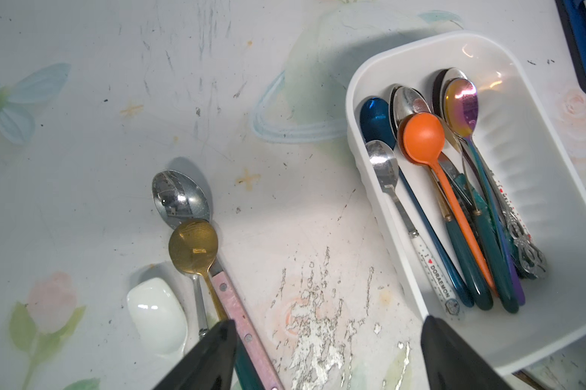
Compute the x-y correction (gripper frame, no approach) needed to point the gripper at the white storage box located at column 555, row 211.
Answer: right 20.2 cm, then down 4.0 cm
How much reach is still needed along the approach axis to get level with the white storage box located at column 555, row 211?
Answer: 12.7 cm
